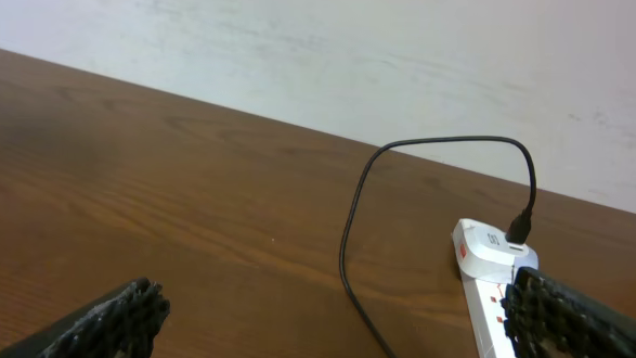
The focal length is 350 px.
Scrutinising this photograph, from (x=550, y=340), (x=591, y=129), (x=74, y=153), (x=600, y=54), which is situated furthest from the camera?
(x=591, y=129)

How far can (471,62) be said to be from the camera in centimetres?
50.0

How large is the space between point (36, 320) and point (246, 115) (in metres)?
0.428

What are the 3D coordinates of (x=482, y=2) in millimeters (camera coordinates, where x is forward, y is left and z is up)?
(464, -222, 237)

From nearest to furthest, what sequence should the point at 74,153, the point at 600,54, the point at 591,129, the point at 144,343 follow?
the point at 144,343
the point at 74,153
the point at 600,54
the point at 591,129

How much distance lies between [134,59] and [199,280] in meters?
0.491

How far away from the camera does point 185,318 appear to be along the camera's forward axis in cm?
27.0

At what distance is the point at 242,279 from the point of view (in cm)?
31.2

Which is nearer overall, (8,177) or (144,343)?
(144,343)

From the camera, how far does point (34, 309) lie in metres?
0.256

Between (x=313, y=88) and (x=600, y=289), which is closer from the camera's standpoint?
(x=600, y=289)

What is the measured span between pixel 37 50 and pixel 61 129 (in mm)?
316

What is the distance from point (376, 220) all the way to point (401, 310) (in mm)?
126

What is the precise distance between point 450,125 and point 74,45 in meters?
0.675

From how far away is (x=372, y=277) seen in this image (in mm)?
341

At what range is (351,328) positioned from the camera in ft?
0.945

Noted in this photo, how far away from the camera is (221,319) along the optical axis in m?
0.275

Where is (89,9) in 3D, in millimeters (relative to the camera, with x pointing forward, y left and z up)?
(599, 389, 289)

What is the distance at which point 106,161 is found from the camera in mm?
429

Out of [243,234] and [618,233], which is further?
[618,233]

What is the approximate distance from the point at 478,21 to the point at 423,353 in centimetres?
42.9

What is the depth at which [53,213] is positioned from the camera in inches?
13.40

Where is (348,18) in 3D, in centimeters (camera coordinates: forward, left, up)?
(51.3, -4.5, 23.5)
